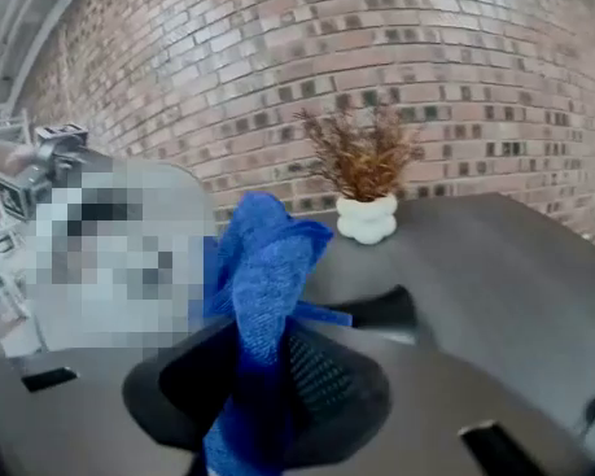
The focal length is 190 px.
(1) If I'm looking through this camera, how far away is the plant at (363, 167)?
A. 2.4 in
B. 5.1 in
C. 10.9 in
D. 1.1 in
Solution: C
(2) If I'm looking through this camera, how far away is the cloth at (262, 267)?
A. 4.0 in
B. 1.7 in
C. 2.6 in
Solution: A
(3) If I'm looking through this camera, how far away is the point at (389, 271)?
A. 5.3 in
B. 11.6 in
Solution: B
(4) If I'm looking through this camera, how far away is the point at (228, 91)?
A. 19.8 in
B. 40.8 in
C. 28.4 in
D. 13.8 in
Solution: A
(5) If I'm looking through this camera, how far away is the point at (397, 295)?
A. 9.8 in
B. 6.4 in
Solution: A
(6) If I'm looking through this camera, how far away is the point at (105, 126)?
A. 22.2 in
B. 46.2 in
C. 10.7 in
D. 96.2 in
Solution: A
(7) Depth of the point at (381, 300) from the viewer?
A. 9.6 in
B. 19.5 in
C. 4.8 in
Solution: A
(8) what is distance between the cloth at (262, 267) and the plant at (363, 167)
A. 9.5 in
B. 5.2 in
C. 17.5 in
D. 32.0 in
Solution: A
